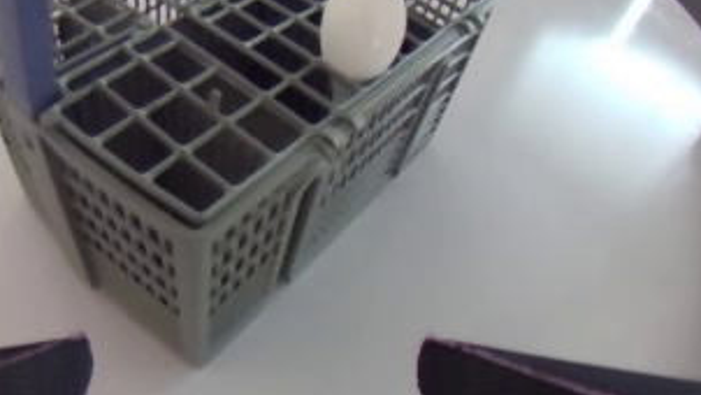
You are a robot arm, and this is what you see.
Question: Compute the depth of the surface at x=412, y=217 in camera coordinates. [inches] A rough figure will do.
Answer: Its depth is about 12 in.

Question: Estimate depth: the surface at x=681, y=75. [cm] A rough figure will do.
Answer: Looks like 54 cm.

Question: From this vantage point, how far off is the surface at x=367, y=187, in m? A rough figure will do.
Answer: Estimated at 0.27 m.

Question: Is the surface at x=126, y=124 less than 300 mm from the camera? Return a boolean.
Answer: True

